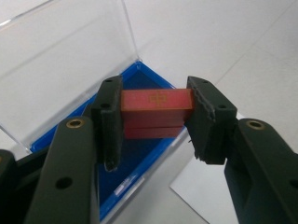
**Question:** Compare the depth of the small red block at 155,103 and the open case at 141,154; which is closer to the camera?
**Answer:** small red block

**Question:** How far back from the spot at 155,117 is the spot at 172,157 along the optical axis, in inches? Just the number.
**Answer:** 3

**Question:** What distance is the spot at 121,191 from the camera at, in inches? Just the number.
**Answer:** 6

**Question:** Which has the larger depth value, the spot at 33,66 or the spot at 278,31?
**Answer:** spot at 278,31

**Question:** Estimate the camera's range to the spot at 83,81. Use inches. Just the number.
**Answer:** 8

